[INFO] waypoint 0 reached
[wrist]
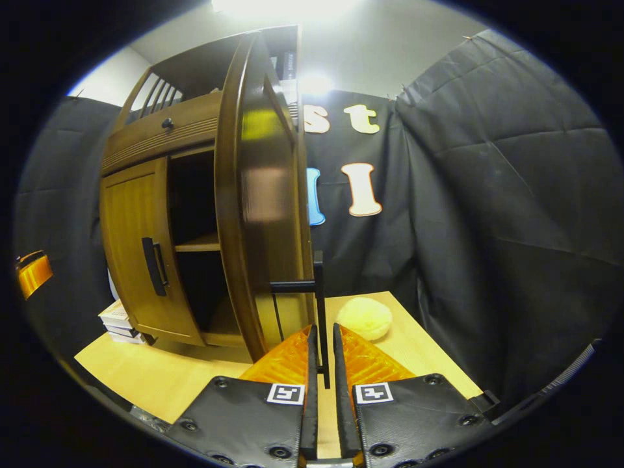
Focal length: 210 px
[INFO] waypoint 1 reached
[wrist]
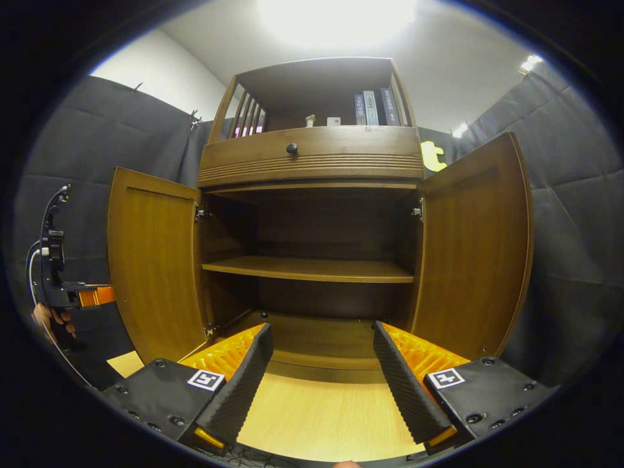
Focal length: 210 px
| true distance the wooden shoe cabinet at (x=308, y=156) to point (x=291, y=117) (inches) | 22.7 |
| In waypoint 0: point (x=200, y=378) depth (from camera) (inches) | 14.2 |
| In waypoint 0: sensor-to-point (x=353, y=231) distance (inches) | 44.6 |
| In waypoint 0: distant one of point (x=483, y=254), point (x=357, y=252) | point (x=357, y=252) |
